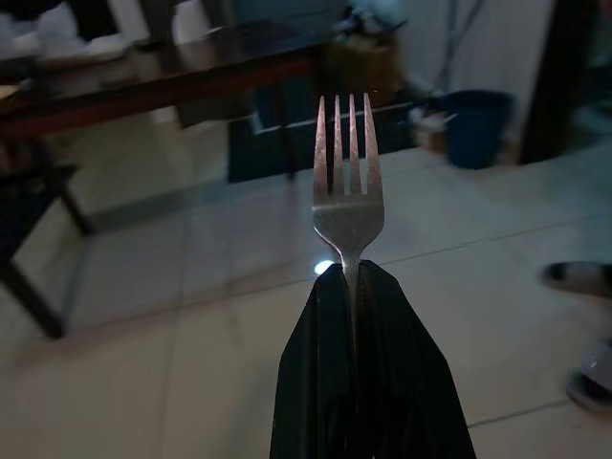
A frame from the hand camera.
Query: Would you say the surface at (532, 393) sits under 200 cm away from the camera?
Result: Yes
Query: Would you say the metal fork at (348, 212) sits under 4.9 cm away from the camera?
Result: No
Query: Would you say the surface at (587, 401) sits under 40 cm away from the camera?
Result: No
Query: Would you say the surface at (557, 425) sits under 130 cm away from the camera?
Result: Yes
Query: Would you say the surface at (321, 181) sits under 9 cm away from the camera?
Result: No
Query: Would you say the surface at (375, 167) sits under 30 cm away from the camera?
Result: Yes
